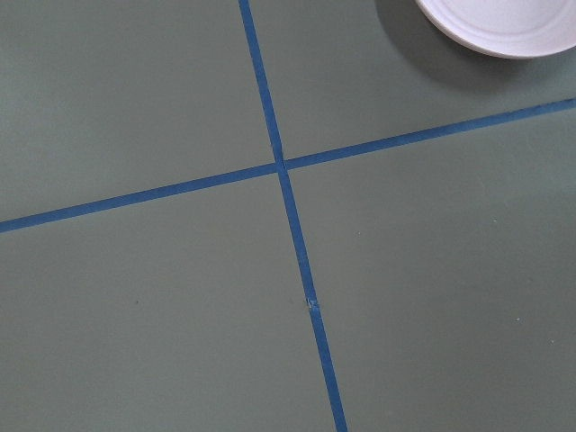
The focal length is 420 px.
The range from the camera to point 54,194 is 40.1 cm.
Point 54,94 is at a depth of 41.0 cm.
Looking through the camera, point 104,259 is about 39.7 cm away.
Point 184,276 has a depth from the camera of 39.7 cm.
